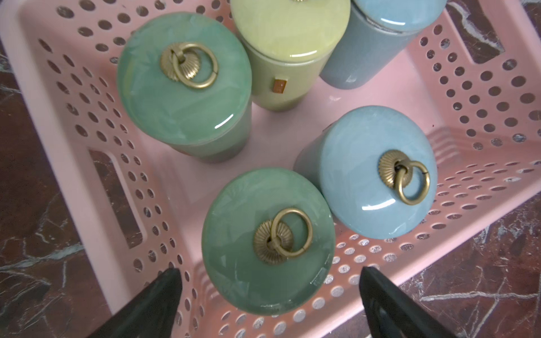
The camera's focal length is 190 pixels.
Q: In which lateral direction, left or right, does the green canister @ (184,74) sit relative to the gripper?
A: Left.
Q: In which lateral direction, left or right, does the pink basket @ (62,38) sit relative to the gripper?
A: Left.
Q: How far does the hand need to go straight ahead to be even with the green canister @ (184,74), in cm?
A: Around 5.2 centimeters.
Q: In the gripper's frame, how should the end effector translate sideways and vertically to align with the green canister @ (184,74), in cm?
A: Left 4.7 centimeters and up 8.4 centimeters.
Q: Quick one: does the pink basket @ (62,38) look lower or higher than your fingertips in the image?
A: Higher.
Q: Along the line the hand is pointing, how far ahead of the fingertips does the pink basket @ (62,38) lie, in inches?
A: Around 3.9 inches.
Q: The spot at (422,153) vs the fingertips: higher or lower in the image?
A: Higher.
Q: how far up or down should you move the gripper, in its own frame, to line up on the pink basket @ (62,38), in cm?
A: Up 10.5 centimeters.
